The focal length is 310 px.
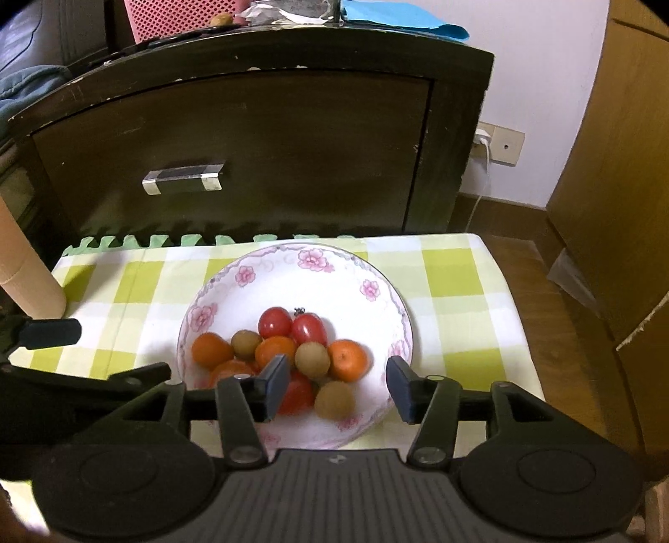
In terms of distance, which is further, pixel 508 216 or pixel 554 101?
pixel 508 216

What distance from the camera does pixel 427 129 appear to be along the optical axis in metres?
0.239

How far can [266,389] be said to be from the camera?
97 millimetres

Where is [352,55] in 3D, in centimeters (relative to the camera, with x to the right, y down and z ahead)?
(1.3, -16.5, 19.6)

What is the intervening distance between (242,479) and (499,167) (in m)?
0.787

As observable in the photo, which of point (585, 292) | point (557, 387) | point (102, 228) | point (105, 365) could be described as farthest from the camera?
point (585, 292)

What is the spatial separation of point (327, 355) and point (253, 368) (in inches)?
2.14

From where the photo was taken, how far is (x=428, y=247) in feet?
1.028

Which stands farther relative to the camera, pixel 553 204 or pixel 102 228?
pixel 553 204

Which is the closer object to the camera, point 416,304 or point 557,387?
point 416,304

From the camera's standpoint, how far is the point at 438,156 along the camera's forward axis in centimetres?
25.7

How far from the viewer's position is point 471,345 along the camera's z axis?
0.249 m

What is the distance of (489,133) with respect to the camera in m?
0.589

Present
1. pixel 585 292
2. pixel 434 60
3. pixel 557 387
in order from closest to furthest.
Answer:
pixel 434 60
pixel 557 387
pixel 585 292

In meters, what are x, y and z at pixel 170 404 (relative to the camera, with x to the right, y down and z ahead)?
(-0.045, 0.036, 0.072)

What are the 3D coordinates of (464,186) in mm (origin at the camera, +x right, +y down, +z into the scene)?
(317, -211, 700)

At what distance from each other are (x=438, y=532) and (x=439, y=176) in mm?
283

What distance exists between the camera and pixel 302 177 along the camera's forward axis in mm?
286

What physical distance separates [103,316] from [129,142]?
0.606 feet

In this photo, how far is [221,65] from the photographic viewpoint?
0.201 m

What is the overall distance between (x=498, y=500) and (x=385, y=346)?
0.199 m

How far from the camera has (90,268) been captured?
309 mm

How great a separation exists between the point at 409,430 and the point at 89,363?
1.003 feet
